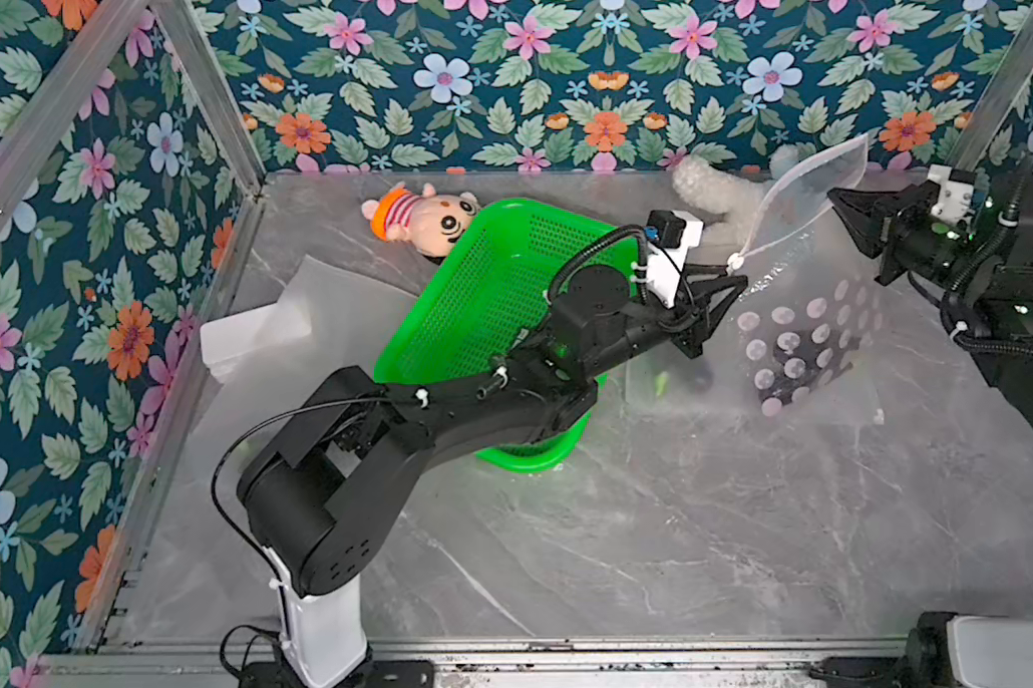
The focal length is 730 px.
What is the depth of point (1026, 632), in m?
0.554
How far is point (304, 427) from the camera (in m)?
0.508
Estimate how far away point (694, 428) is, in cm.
94.0
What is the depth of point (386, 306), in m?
1.049
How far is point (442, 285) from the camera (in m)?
0.982
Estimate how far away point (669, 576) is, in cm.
83.4
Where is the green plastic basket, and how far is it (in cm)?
(487, 286), 106.0 cm
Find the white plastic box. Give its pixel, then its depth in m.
(223, 342), 0.969 m
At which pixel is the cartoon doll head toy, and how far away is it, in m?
(436, 225), 1.057 m
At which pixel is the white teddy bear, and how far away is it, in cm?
(711, 195), 106.9 cm
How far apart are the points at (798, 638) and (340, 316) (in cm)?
69.4
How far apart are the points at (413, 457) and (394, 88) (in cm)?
77.7
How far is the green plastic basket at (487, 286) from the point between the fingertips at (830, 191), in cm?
49.5
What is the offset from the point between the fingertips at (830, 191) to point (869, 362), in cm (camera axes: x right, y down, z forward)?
11.5, 21.4, 17.9
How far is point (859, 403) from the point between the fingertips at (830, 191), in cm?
33.9
